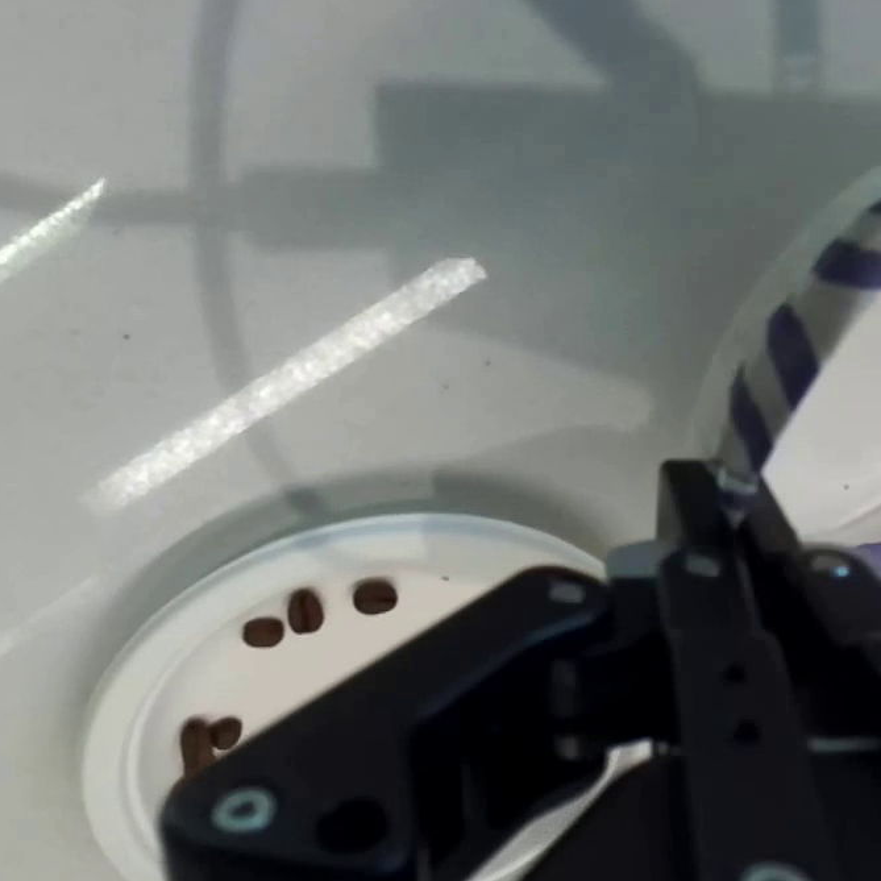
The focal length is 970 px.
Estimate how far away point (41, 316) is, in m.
0.18
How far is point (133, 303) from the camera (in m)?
0.18
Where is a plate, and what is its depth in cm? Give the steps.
Pixel: (244, 648)
Edge pixels: (86, 811), (479, 518)
Size in pixels = √((479 − 86)² + (811 − 518)²) = 490 px
Physical size ≈ 11.9 cm
Distance = focal length × physical size ÷ size in pixels = 970 × 11.9 ÷ 490 = 23.6 cm
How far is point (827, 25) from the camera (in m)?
0.19
